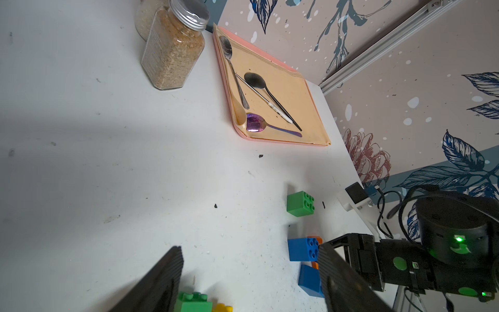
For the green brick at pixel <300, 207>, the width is 1.9 inches.
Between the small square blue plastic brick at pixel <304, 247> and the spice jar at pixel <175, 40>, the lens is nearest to the spice jar.
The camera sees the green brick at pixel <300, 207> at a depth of 12.5 inches.
